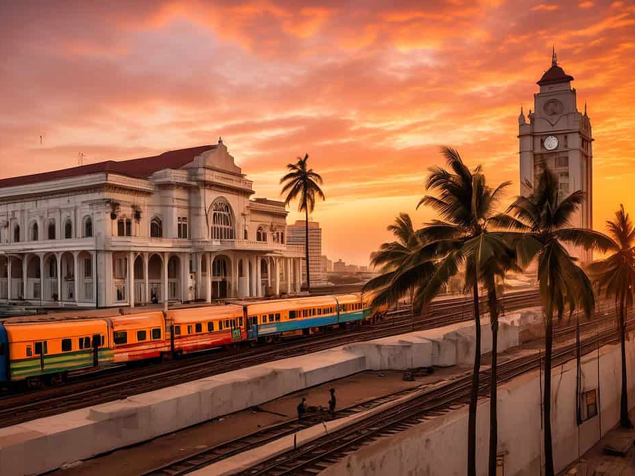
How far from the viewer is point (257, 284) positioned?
237ft

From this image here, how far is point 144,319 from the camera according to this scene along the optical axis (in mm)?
30916

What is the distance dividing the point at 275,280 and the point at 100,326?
1932 inches

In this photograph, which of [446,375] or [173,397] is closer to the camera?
[173,397]

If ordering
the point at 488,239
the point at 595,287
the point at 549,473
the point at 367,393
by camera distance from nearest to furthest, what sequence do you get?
the point at 488,239 → the point at 549,473 → the point at 367,393 → the point at 595,287

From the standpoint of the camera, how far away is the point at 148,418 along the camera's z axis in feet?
64.9

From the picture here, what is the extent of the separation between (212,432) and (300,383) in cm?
661

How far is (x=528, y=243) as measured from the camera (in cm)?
1666

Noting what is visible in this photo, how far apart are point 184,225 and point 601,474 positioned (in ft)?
167

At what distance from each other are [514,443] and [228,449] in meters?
11.7

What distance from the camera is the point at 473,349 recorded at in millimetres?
34523

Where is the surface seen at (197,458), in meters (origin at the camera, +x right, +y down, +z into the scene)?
(-3.59, 6.58, 17.90)

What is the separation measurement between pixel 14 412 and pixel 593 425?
25.9 metres

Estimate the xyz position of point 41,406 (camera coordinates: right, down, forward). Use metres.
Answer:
(-10.72, 6.53, 23.26)

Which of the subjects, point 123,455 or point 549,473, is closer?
point 123,455

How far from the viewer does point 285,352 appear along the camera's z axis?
35360 mm

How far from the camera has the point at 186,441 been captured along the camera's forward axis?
1971cm

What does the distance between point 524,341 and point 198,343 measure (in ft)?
75.5

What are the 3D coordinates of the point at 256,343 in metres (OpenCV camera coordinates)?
(-4.07, 7.01, 39.85)

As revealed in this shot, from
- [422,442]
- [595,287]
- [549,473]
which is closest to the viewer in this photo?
[422,442]

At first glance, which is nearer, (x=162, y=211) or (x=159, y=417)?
(x=159, y=417)

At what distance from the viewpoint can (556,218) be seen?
1866cm

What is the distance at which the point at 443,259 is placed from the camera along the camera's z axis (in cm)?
1819
